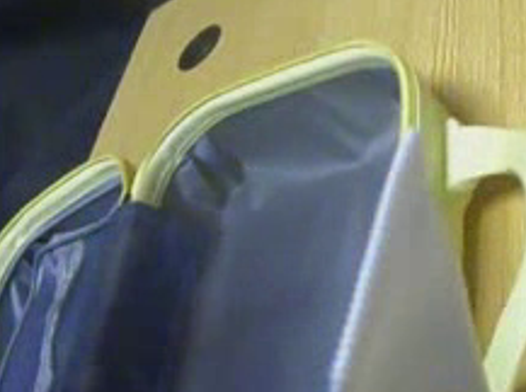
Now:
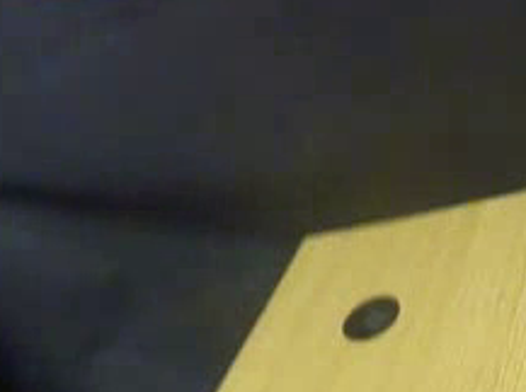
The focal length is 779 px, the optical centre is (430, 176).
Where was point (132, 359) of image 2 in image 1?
[34, 175]
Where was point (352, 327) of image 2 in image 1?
[185, 60]
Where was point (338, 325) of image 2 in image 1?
[174, 63]
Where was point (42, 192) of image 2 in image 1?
out of view
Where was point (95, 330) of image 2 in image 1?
out of view
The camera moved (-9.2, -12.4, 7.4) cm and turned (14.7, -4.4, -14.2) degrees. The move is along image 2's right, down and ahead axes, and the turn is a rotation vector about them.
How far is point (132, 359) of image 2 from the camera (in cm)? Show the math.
Match in image 1: (34, 175)
Lens distortion: too large to triangulate
Estimated depth ≈ 81.5 cm
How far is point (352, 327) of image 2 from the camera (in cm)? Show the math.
Match in image 1: (185, 60)
Lens distortion: too large to triangulate
Estimated depth ≈ 64.0 cm
